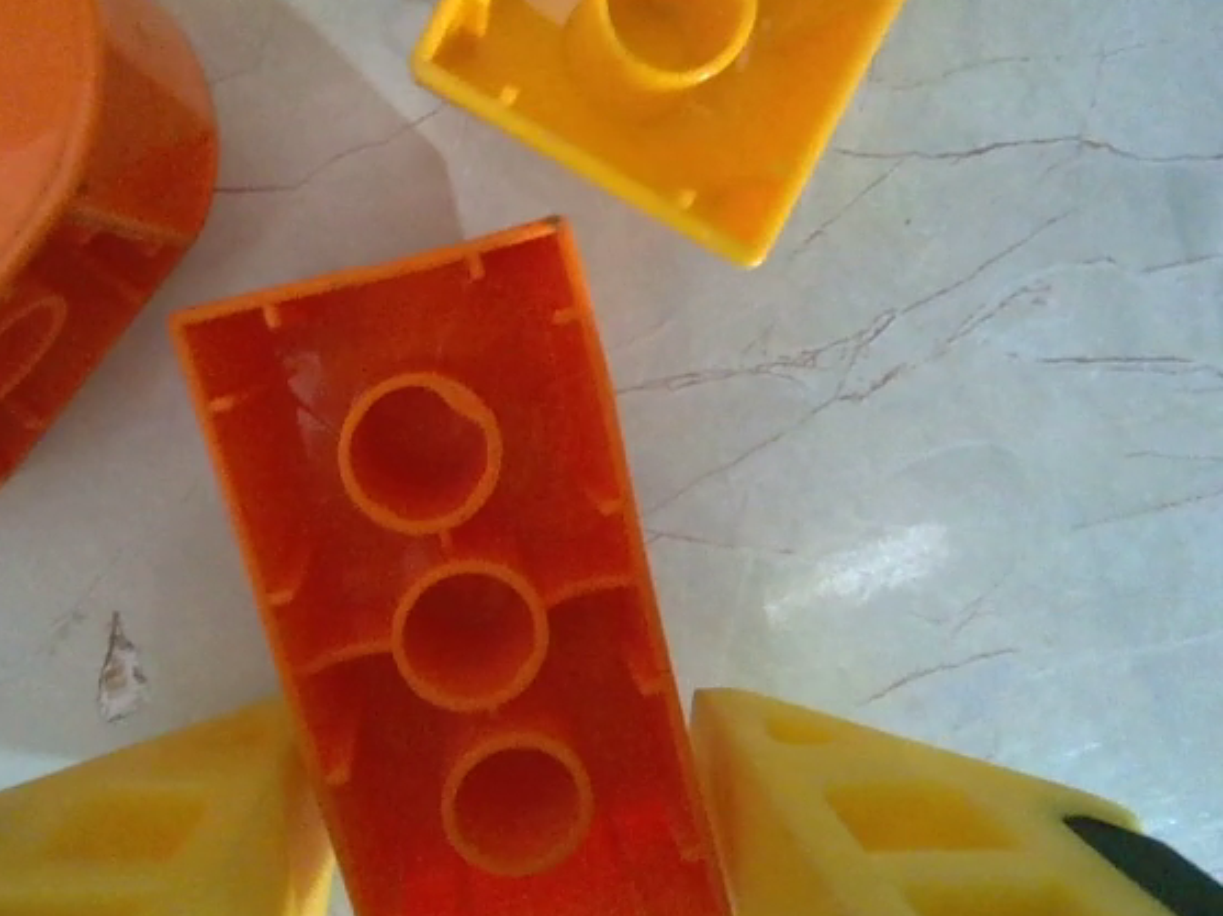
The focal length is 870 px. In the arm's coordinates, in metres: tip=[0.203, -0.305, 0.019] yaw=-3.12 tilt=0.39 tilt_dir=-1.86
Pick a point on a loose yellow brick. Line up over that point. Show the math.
Loose yellow brick: at (697, 34)
Where the gripper would land: (514, 735)
Gap right in the image ≈ 0.014 m
Gap up in the image ≈ 0.069 m
Image right, in the arm's axes = (cos(yaw), sin(yaw)) = (cos(-3.12), sin(-3.12)) = (-1.000, -0.022)
Image up, in the arm's axes = (-sin(yaw), cos(yaw)) = (0.022, -1.000)
Move = gap right * image right + gap up * image up = 0.014 * (-1.000, -0.022) + 0.069 * (0.022, -1.000) = (-0.012, -0.069) m
New position = tip + move = (0.203, -0.305) + (-0.012, -0.069) = (0.191, -0.374) m
Length of the move = sqrt((-0.012)^2 + (-0.069)^2) = 0.070 m
Lined up before moving (within 0.02 m)? 0.070 >= 0.02, so no
